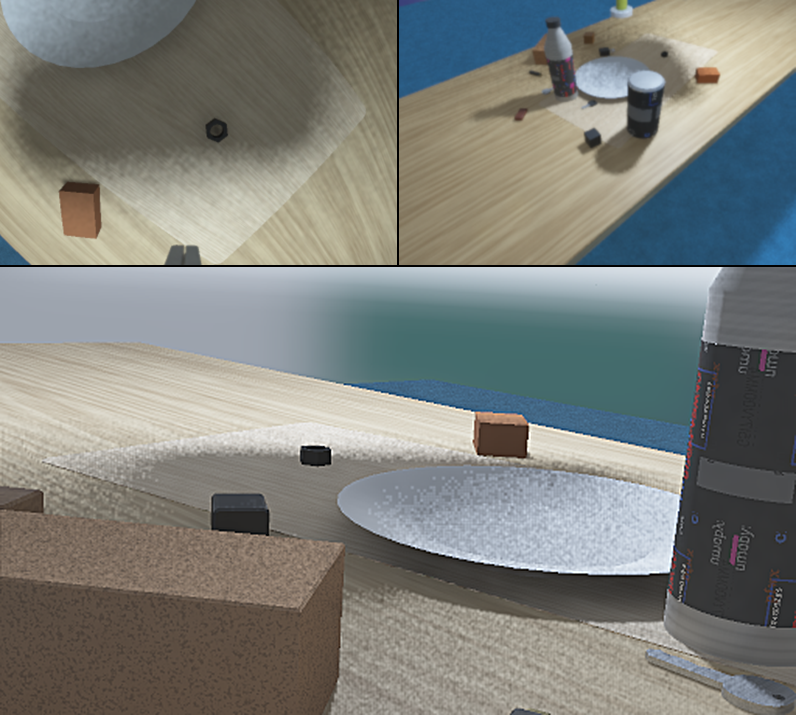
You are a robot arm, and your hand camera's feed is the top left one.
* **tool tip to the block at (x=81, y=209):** 18.0 cm
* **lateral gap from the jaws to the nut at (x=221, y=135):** 2.1 cm right
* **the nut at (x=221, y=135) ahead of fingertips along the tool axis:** 16.2 cm
